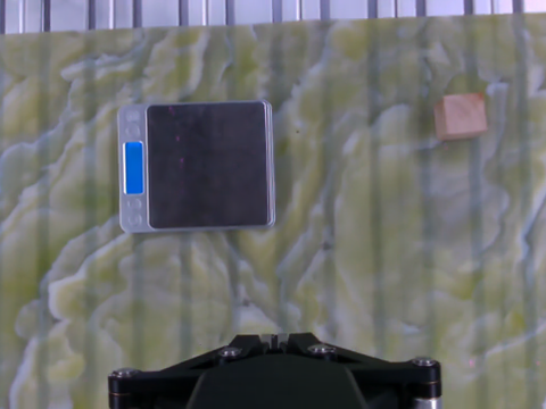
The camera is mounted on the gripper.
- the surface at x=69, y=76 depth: 44.6 centimeters.
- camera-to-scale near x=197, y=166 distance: 42.0 centimeters.
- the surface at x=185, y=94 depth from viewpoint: 43.9 centimeters.
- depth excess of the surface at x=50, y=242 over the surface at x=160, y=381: 31.3 centimeters.
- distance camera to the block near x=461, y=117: 39.7 centimeters.
